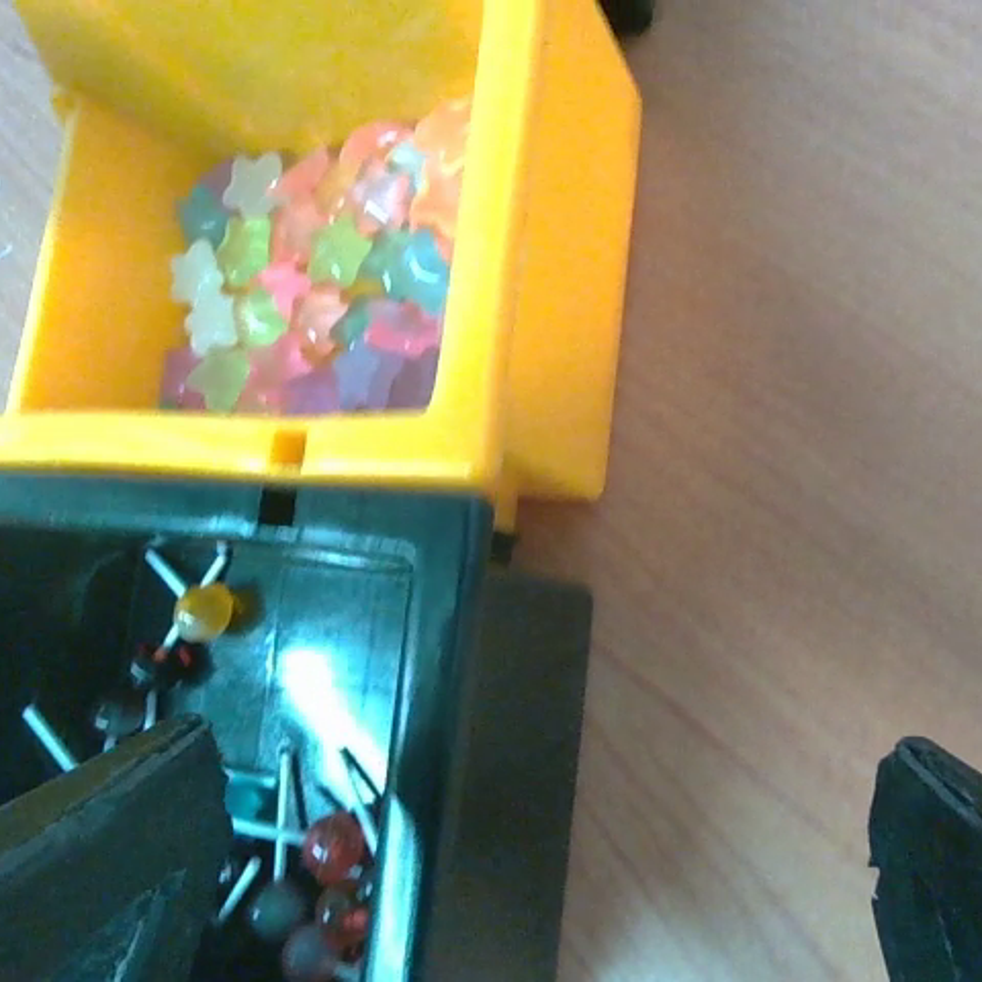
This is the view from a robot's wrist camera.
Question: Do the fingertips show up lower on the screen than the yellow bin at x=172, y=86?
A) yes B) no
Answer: A)

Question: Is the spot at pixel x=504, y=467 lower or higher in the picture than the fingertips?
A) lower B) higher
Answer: B)

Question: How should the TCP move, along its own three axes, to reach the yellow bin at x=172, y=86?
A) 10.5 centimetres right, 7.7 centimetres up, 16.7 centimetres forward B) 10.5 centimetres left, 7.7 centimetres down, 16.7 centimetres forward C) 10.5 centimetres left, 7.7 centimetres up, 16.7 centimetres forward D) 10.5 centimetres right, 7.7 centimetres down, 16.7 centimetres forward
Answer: C)

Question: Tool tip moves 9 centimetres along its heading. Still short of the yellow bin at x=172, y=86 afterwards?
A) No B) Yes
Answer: B)

